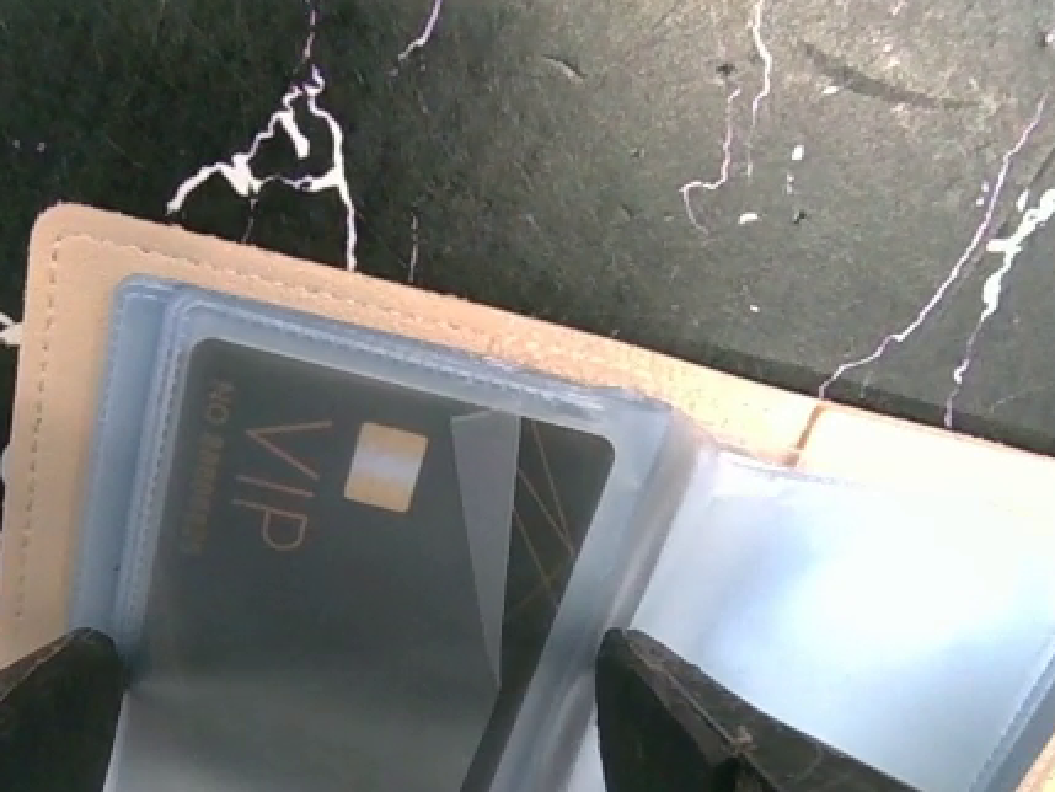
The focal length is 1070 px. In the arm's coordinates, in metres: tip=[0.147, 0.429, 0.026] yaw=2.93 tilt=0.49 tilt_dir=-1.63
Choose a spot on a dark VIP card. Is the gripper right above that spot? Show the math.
Dark VIP card: at (377, 505)
Spot straight below the gripper: (349, 652)
Gap right in the image ≈ 0.004 m
Gap up in the image ≈ 0.022 m
Image right, in the arm's axes = (cos(yaw), sin(yaw)) = (cos(2.93), sin(2.93)) = (-0.978, 0.210)
Image up, in the arm's axes = (-sin(yaw), cos(yaw)) = (-0.210, -0.978)
Move = gap right × image right + gap up × image up = 0.004 × (-0.978, 0.210) + 0.022 × (-0.210, -0.978) = (-0.009, -0.021) m
Goal = tip + move = (0.147, 0.429) + (-0.009, -0.021) = (0.138, 0.408) m
Distance to move = √((-0.009)² + (-0.021)²) = 0.023 m
Lined up (within 0.02 m)? 0.023 ≥ 0.02, so no
